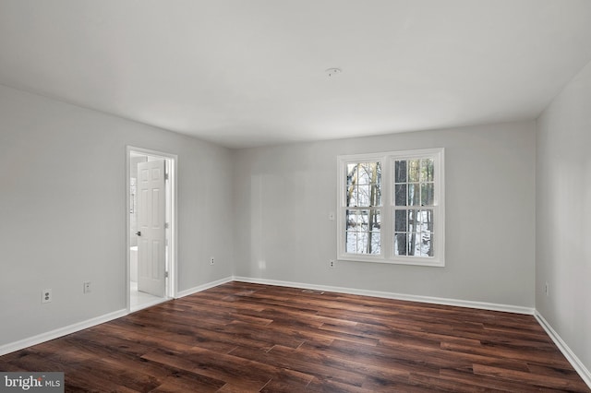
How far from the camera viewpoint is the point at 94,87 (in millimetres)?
3111

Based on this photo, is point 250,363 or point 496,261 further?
point 496,261

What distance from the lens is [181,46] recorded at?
234 centimetres

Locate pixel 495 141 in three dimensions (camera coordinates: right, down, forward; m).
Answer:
(2.64, -0.72, 4.46)

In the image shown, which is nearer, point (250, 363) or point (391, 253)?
point (250, 363)

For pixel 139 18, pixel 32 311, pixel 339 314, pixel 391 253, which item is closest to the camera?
pixel 139 18

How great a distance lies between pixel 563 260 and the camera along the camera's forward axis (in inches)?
125

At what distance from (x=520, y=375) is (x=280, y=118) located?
11.4 ft

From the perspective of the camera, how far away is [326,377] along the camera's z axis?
266 centimetres

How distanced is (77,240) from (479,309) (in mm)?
4946

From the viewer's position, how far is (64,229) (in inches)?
139

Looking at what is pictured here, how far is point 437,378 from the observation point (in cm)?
264

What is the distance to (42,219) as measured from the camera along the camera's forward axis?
3344 millimetres

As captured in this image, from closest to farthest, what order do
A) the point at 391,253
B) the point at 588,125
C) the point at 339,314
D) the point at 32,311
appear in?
1. the point at 588,125
2. the point at 32,311
3. the point at 339,314
4. the point at 391,253

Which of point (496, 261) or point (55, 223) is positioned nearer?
point (55, 223)

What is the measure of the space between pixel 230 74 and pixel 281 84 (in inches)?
18.7

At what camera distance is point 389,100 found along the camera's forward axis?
3484mm

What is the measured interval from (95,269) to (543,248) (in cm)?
512

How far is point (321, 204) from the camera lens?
552 centimetres

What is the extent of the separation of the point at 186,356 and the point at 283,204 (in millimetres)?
3167

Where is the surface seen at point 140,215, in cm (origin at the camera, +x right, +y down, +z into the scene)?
(-242, 30, 529)

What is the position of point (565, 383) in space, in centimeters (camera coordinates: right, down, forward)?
(205, 142, 257)

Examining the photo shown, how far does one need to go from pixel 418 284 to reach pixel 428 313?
1.99 feet
